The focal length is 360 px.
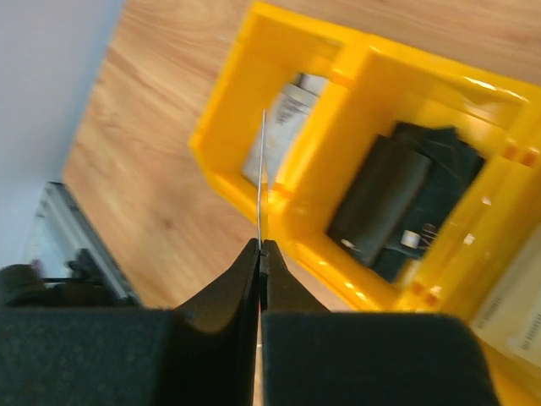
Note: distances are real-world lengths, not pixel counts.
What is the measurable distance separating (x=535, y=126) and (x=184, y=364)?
0.203 metres

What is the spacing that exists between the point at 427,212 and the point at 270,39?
19.9 cm

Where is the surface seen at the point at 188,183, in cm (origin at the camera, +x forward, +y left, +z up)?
(46.3, 10.4, 2.4)

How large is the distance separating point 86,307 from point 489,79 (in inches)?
20.94

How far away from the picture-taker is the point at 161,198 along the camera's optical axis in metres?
0.494

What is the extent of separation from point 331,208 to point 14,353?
290 millimetres

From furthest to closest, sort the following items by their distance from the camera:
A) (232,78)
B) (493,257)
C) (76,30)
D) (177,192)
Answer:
(76,30) → (177,192) → (232,78) → (493,257)

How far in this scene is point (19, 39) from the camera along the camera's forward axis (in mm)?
582

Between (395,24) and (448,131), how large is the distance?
4.49 inches

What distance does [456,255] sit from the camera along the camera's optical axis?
7.53 inches

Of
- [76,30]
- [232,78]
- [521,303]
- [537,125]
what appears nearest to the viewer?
[537,125]

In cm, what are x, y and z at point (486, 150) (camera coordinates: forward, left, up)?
(25.2, -15.3, 3.7)

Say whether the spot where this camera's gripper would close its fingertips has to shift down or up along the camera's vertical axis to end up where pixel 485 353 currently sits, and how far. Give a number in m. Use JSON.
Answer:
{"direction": "down", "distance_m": 0.079}

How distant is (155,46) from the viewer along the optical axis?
1.779ft

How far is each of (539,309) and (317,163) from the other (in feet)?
0.553

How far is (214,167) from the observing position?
0.368 meters

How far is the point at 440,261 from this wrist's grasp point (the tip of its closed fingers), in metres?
0.108

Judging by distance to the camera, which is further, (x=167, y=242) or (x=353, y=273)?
(x=167, y=242)

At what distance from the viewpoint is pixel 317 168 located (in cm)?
26.9

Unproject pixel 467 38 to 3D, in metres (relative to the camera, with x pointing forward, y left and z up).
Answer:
(0.272, -0.151, 0.126)

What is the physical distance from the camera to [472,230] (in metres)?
0.188

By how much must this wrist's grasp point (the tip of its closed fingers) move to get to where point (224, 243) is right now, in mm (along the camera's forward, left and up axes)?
(263, 49, -27)

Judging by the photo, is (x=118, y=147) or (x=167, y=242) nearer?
(x=167, y=242)

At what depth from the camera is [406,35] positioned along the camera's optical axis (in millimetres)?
303

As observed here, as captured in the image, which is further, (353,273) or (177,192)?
(177,192)

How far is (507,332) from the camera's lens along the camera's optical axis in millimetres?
228

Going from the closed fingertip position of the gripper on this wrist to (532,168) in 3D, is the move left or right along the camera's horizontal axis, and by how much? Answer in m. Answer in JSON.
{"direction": "right", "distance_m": 0.132}
